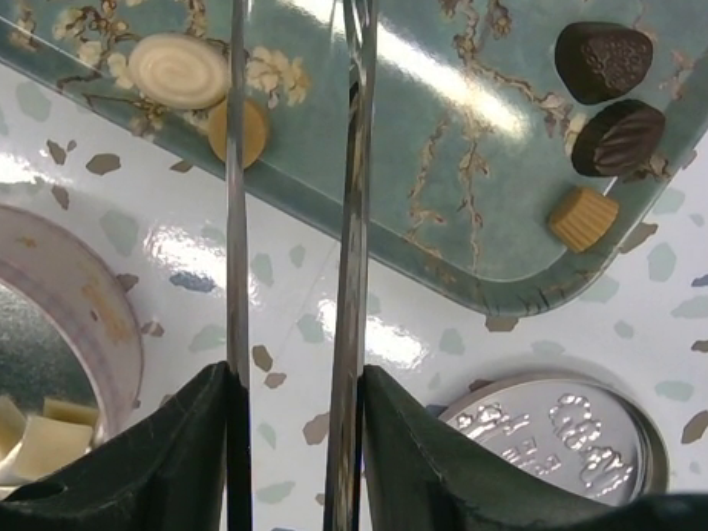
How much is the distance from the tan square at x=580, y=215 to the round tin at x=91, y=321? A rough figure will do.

20 cm.

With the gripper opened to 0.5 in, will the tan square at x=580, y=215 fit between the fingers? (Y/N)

N.

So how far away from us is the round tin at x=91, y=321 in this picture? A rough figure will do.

22 cm.

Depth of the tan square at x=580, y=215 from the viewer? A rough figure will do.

24 cm.

